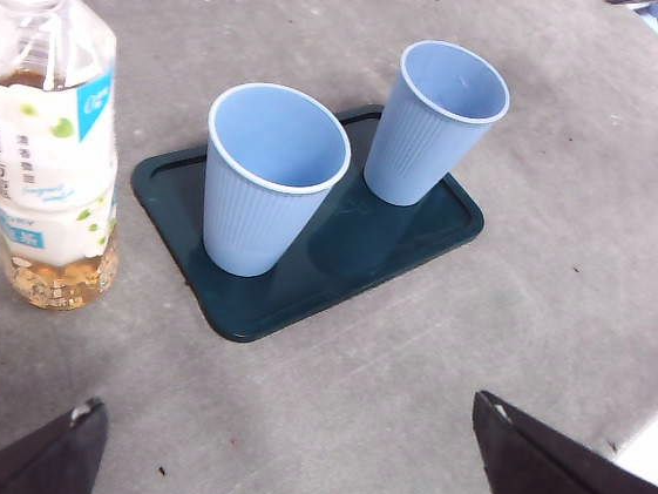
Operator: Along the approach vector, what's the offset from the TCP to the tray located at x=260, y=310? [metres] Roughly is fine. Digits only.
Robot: 0.23
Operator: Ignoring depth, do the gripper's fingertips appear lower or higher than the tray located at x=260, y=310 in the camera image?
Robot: lower
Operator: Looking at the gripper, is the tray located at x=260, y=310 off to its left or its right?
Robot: left
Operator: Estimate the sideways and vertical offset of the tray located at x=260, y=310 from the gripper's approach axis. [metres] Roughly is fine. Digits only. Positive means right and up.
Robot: -0.02, -0.07
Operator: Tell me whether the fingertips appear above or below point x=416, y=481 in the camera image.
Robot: above
